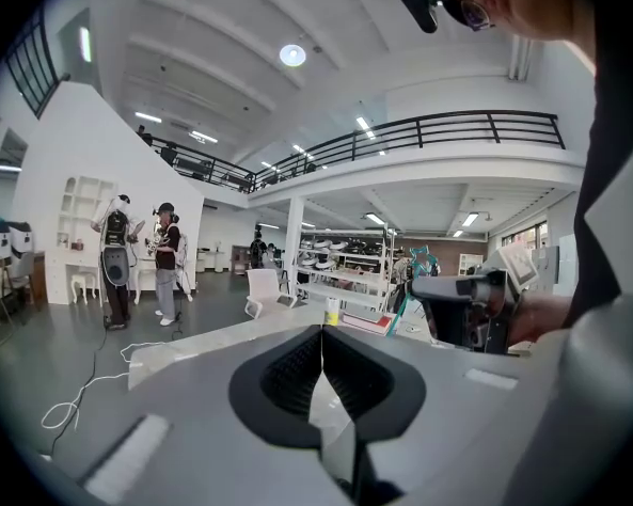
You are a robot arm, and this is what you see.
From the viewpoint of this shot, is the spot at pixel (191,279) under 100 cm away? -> Nope.
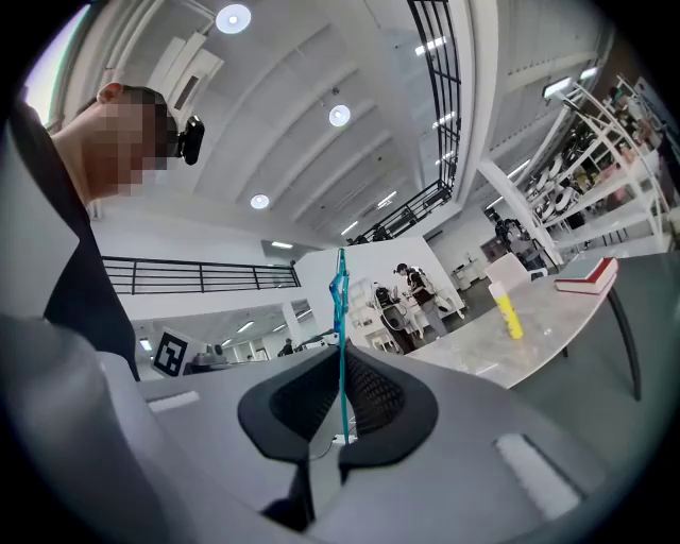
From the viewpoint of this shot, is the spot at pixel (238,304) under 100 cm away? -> Nope.
